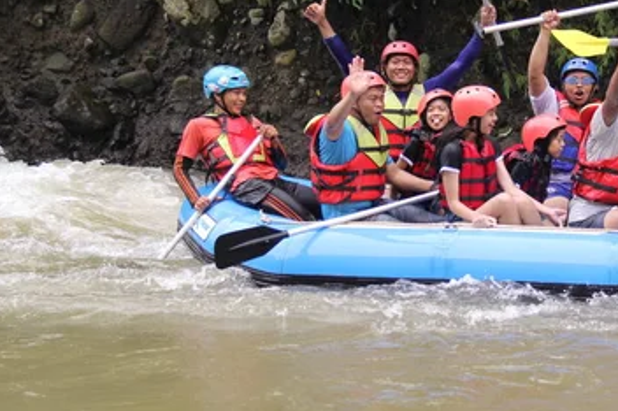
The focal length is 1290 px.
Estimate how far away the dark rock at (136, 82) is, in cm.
1121.1
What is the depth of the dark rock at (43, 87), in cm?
1126.6
